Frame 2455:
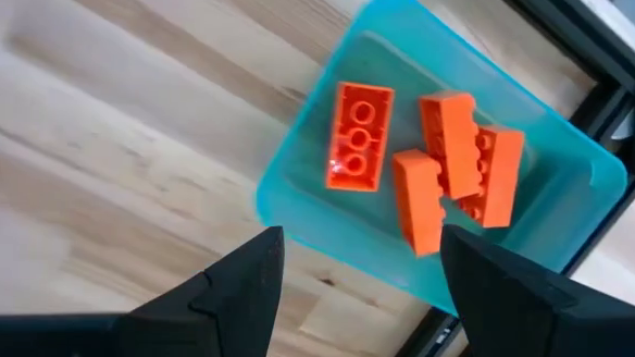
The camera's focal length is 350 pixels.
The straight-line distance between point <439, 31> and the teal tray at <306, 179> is 12.4 cm.
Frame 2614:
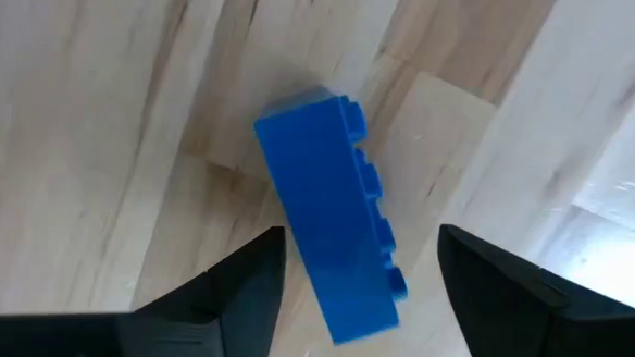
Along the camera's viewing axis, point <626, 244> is 13.6 cm out.
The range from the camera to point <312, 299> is 13.3 cm.
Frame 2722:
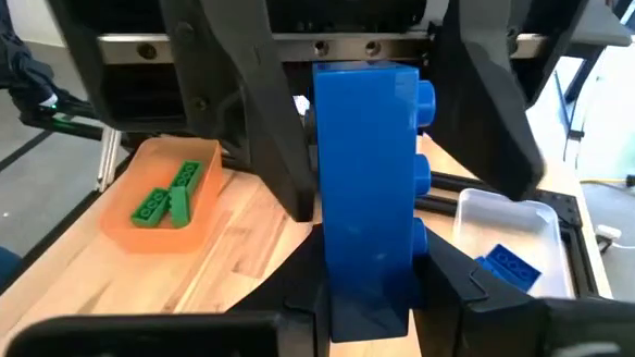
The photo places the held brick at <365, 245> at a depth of 8.1 cm.
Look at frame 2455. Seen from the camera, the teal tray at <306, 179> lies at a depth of 24.5 cm.
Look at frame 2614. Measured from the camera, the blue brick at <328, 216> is 9.1 cm away.
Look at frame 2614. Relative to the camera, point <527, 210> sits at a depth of 12.8 cm.
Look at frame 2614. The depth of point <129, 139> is 10.9 cm.
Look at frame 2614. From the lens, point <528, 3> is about 10.4 cm away.
